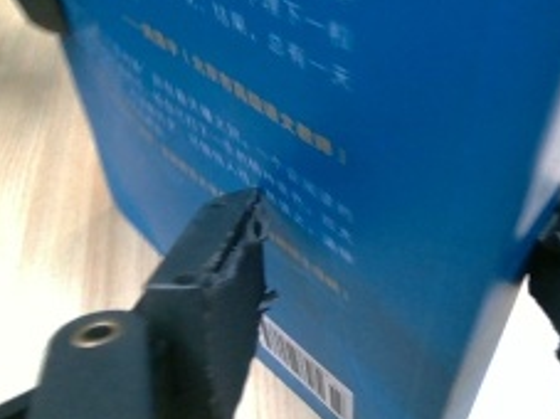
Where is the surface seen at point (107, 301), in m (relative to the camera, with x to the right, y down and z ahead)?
(-0.063, 0.034, 0.213)

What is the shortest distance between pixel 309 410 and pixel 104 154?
124mm

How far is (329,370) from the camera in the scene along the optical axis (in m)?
0.145

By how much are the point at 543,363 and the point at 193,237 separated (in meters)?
0.152

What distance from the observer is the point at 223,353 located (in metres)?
0.079

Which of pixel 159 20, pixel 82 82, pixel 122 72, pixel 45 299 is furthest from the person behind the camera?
pixel 45 299

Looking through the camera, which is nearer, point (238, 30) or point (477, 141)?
point (477, 141)

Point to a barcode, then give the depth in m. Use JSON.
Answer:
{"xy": [309, 373], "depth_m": 0.163}

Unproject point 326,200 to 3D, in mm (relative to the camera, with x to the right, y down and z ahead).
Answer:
(8, -1, 89)

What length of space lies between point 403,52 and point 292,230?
53 millimetres

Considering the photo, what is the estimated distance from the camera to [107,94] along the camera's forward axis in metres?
0.181

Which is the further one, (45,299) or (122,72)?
(45,299)

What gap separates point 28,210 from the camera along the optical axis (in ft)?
0.816

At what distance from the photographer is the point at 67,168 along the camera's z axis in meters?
0.266

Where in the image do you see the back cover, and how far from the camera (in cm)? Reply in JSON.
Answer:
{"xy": [326, 77], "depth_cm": 7.3}

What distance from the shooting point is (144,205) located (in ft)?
0.698

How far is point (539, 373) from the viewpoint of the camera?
17.9 centimetres

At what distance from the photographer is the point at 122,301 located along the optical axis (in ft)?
0.698

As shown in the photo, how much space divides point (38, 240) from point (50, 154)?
0.183ft
